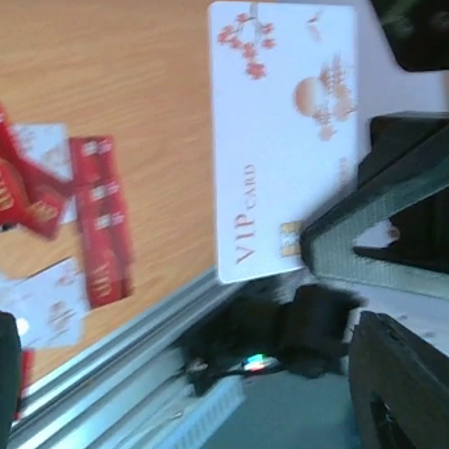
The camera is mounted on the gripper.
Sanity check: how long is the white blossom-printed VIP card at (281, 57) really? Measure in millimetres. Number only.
85
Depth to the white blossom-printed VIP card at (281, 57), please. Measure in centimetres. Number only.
15.9
